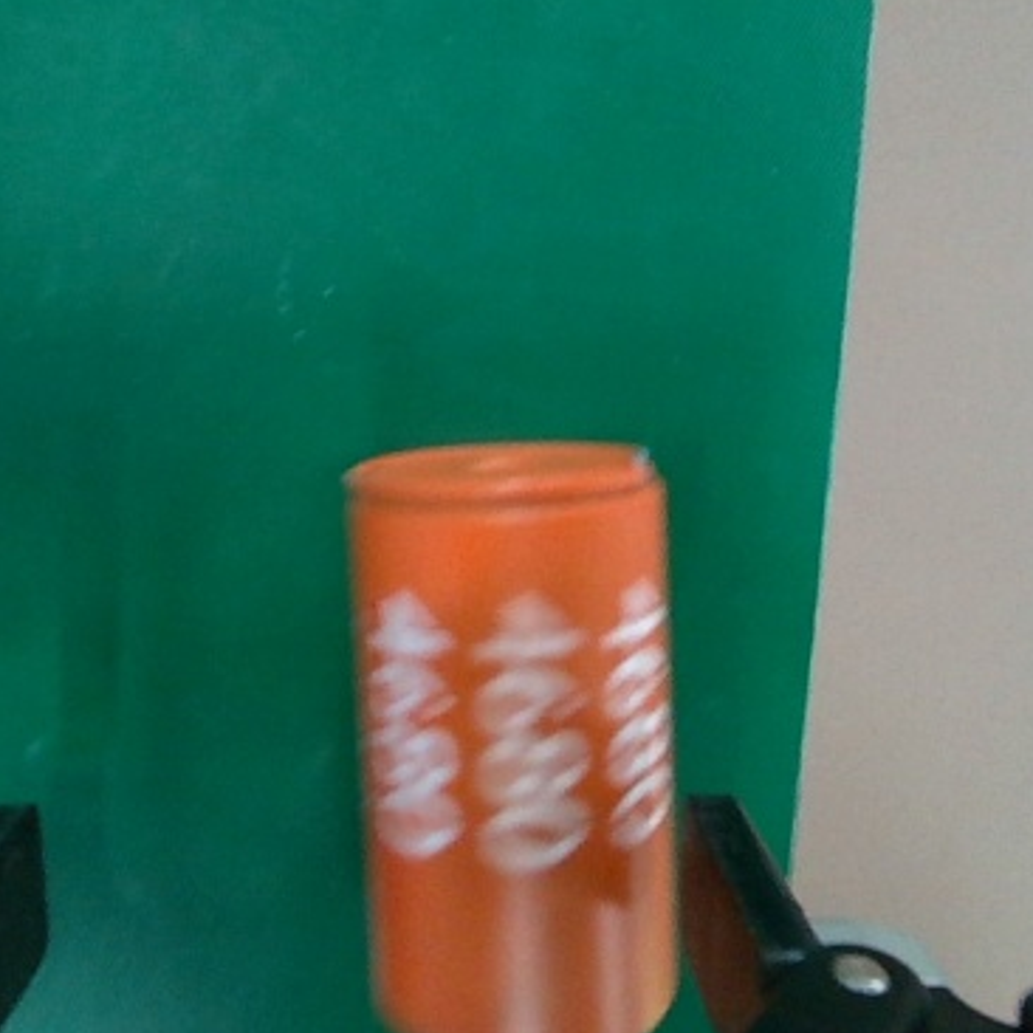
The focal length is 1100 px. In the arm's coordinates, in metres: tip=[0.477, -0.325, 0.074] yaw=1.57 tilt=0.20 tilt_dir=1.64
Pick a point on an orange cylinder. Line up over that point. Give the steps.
Orange cylinder: at (506, 557)
Going straight down, the gripper lands at: (369, 826)
Error right in the image ≈ 0.016 m
Error up in the image ≈ 0.045 m
Image right, in the arm's axes = (cos(yaw), sin(yaw)) = (cos(1.57), sin(1.57)) = (0.001, 1.000)
Image up, in the arm's axes = (-sin(yaw), cos(yaw)) = (-1.000, 0.001)
Move = error right * image right + error up * image up = 0.016 * (0.001, 1.000) + 0.045 * (-1.000, 0.001) = (-0.045, 0.016) m
Goal = tip + move = (0.477, -0.325) + (-0.045, 0.016) = (0.432, -0.309) m
Length of the move = sqrt((-0.045)^2 + 0.016^2) = 0.048 m
Lined up before moving (within 0.02 m)? 0.048 >= 0.02, so no
